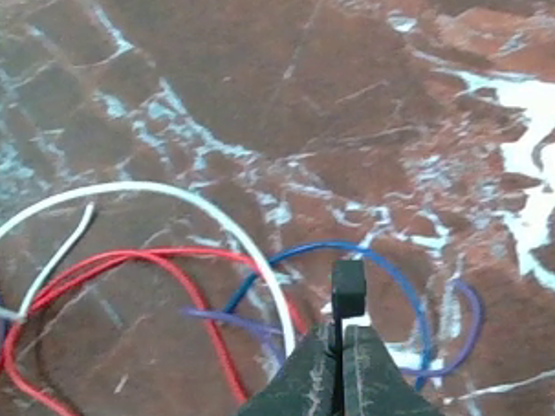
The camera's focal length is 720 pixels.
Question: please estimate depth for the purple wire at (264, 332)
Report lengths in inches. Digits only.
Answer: 8.7

